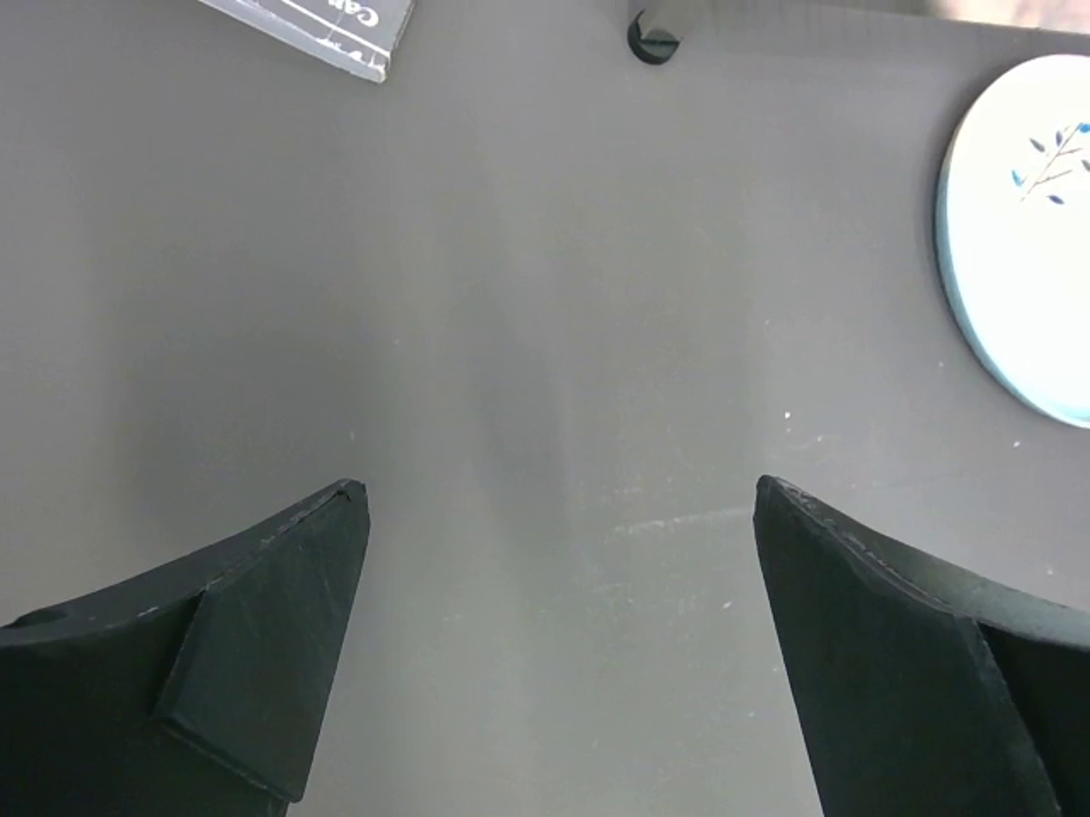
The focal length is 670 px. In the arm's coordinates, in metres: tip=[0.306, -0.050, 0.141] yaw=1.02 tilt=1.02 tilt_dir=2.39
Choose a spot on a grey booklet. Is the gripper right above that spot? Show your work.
Grey booklet: pixel (353, 34)
Spot straight below the gripper: (466, 491)
Error right in the image ≈ -0.050 m
Error up in the image ≈ 0.175 m
Image right, in the arm's axes = (cos(yaw), sin(yaw)) = (cos(1.02), sin(1.02)) = (0.523, 0.852)
Image up, in the arm's axes = (-sin(yaw), cos(yaw)) = (-0.852, 0.523)
Move = error right · image right + error up · image up = -0.050 · (0.523, 0.852) + 0.175 · (-0.852, 0.523) = (-0.175, 0.049) m
Goal = tip + move = (0.306, -0.050) + (-0.175, 0.049) = (0.131, -0.001) m
Distance to move = √((-0.175)² + 0.049²) = 0.182 m
Lined up (within 0.02 m)? 0.182 ≥ 0.02, so no
